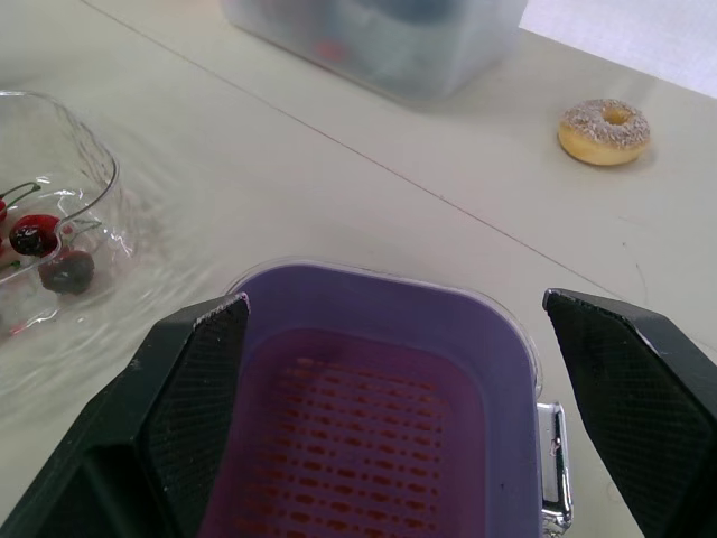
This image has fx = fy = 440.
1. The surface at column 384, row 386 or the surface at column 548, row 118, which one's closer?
That's the surface at column 384, row 386.
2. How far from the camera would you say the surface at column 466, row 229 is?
Looks like 357 mm.
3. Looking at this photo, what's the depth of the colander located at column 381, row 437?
It's roughly 228 mm from the lens.
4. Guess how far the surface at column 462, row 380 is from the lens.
It's about 232 mm away.
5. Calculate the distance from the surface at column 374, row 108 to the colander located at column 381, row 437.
I get 344 mm.
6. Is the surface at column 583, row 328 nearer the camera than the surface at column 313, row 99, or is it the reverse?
Pretty sure it's the surface at column 583, row 328.
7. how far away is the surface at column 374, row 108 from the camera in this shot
Close to 458 mm.
